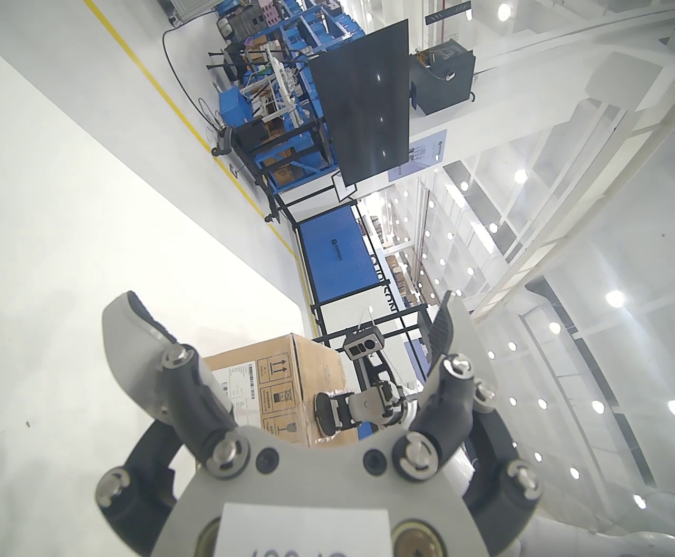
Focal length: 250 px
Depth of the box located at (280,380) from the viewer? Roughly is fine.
Around 1 foot.
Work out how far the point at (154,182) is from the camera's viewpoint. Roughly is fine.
Around 4 feet.
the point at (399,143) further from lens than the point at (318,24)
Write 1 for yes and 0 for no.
0
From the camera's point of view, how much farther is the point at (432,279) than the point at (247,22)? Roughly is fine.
Around 8 feet.
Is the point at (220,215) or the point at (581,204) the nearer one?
The point at (220,215).
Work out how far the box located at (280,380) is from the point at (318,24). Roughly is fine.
Around 16 feet.
